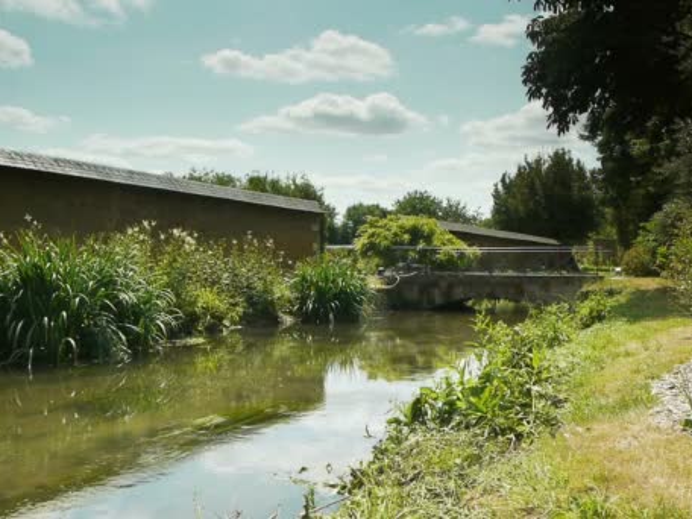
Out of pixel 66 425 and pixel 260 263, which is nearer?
pixel 66 425

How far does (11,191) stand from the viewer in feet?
46.7

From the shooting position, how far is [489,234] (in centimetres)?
3914

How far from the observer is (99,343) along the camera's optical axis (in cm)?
1037

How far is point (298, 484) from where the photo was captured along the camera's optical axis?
4897mm

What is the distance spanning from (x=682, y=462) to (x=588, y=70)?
14798 millimetres

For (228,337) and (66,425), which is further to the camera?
(228,337)

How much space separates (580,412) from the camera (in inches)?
195

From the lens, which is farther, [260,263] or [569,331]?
[260,263]

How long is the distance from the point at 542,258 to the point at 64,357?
16.5 m

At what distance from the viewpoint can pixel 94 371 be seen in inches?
384

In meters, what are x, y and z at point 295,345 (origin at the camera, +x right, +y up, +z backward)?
(-0.98, -1.66, -12.89)

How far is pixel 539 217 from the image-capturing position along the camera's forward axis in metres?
45.7

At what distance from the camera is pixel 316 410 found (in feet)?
24.2

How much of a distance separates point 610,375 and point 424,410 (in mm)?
1974

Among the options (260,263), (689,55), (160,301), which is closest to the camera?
(160,301)

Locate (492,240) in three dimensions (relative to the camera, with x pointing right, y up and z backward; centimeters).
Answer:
(887, 114, -4004)

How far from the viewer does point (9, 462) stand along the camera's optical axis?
559 centimetres

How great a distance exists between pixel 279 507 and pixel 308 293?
12287mm

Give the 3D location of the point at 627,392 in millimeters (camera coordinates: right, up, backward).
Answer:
(2317, -1093, -5412)

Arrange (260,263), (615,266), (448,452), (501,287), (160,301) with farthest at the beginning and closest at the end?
(615,266)
(501,287)
(260,263)
(160,301)
(448,452)

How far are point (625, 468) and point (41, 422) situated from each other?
5781 mm

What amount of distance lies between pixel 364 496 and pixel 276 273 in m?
13.9
